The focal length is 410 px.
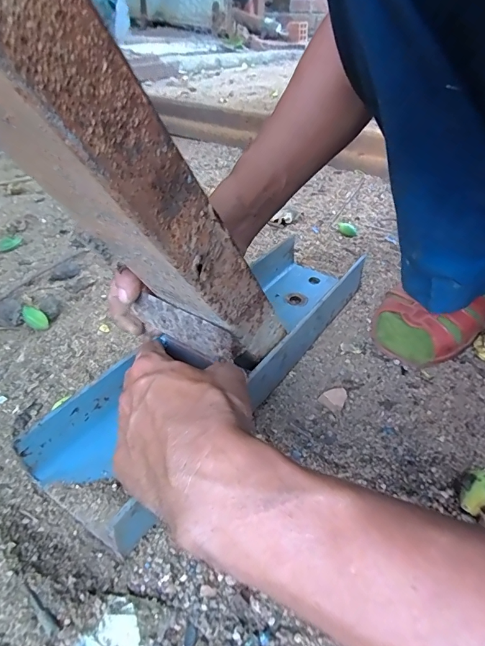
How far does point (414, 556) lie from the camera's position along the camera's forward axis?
0.14 meters

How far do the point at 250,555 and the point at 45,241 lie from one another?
0.56 metres

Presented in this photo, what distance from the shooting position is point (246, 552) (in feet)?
0.54

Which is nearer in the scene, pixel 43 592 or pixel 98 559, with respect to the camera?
pixel 43 592

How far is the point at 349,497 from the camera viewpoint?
15.9cm

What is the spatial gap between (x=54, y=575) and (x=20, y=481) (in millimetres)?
82

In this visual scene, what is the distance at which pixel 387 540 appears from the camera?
145 mm

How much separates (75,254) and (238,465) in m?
0.46

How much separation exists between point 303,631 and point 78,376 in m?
0.27

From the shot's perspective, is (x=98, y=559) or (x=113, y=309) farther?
(x=113, y=309)

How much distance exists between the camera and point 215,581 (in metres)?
0.25

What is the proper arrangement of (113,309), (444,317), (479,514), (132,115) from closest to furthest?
(132,115) → (479,514) → (113,309) → (444,317)

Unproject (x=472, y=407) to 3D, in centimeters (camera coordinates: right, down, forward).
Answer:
(20.1, 7.4, 35.0)

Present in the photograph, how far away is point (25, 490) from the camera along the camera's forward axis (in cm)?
29.9

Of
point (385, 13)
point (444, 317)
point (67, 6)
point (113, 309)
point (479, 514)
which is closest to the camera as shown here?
point (67, 6)

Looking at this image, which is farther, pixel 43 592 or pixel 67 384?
pixel 67 384

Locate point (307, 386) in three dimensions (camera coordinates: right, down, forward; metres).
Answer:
(0.060, 0.058, 0.374)

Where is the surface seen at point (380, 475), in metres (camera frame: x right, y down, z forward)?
(0.103, 0.112, 0.300)

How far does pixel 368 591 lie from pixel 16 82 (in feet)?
0.65

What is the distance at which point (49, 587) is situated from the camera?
0.24 metres

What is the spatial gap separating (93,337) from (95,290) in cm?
8.4

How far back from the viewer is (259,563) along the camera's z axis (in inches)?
6.31

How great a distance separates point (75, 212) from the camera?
0.24 metres
